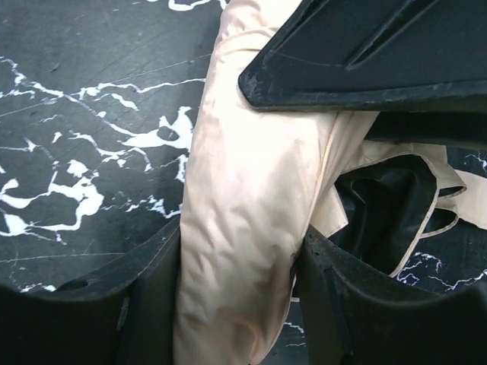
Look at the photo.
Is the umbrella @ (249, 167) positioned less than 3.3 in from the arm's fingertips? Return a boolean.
True
